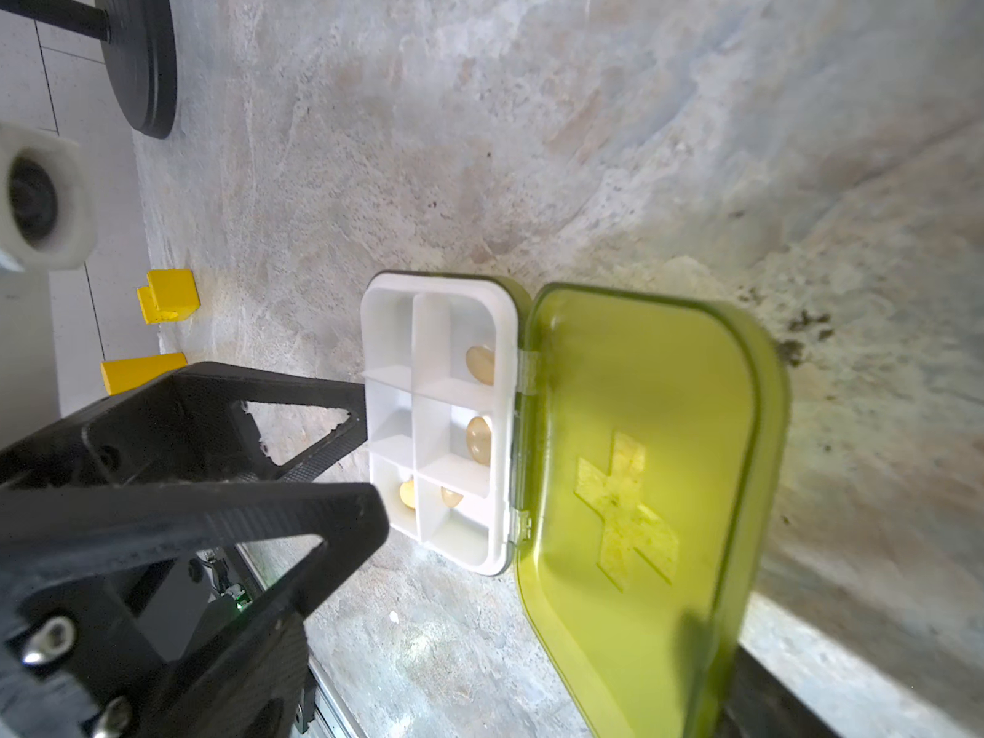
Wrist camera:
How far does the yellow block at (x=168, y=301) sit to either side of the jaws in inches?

Best guess: 10.1 in to the left.

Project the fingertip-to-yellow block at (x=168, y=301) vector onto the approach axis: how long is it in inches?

10.4 in.

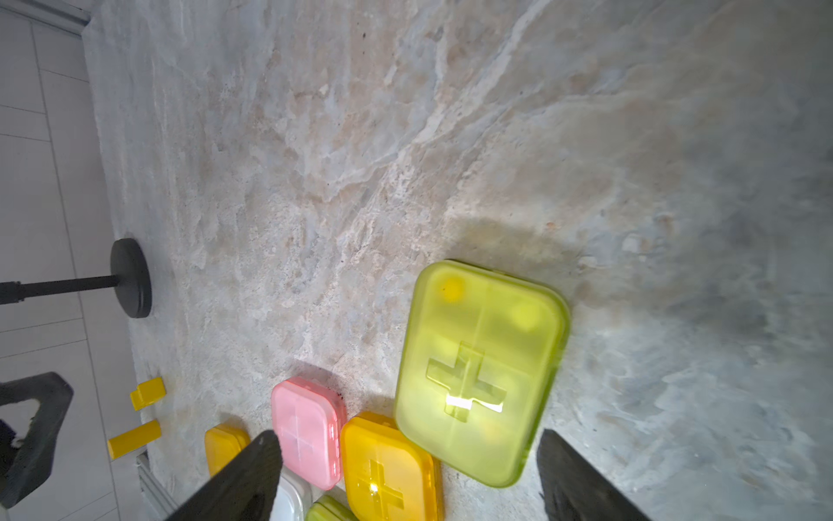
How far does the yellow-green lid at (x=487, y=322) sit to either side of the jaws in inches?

Best guess: 1.5 in to the right.

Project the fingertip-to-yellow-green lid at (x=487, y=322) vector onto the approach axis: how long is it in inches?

2.1 in.

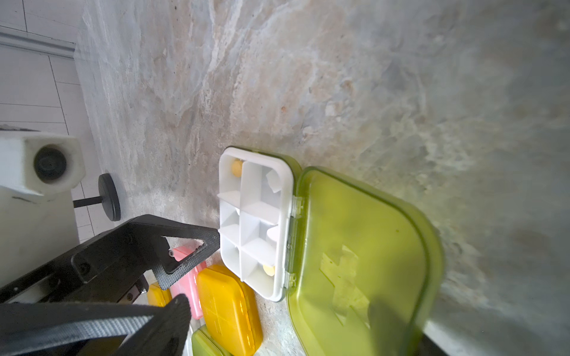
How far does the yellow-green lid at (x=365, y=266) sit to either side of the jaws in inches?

Best guess: 1.8 in to the right.

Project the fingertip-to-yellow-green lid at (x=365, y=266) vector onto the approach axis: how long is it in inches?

0.6 in.

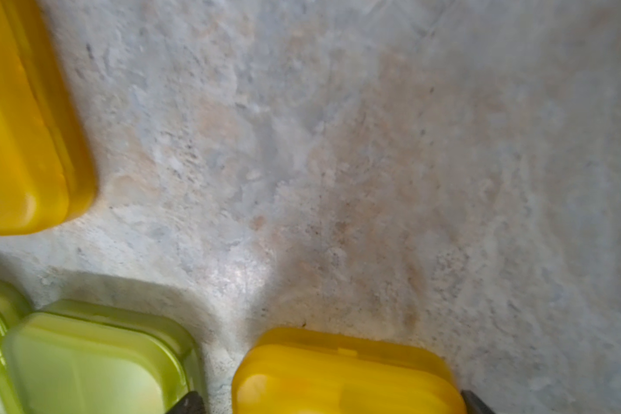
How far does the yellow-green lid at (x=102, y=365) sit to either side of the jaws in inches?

Best guess: 3.0 in to the left.

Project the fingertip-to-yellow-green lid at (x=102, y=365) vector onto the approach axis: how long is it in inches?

0.3 in.

